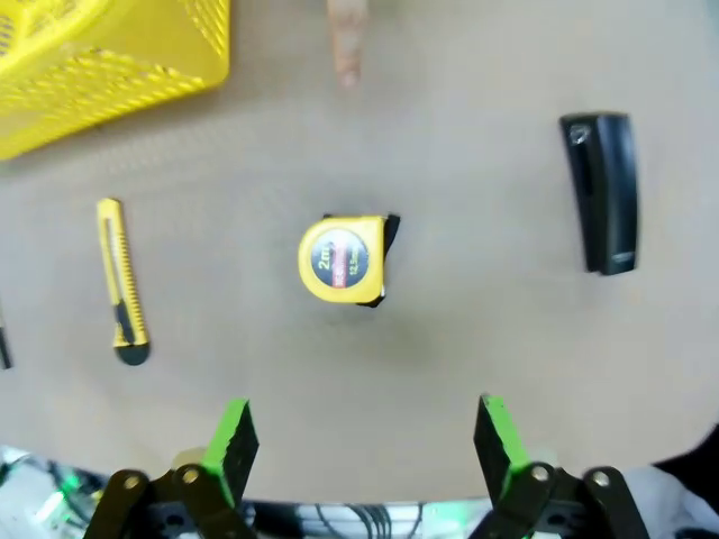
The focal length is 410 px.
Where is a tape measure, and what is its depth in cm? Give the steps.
Pixel: (343, 249)
Endpoints: (298, 252), (383, 261)
Apparent span = √((383 - 298)² + (261 - 252)²) = 85 px
Physical span ≈ 5.8 cm
Distance from the camera = focal length · physical span / apparent span = 410 · 5.8 / 85 = 28.0 cm
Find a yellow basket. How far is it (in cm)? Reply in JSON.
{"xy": [83, 62], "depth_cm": 14.8}
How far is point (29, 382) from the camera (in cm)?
34.4
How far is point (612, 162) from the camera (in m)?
0.220
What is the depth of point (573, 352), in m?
0.292
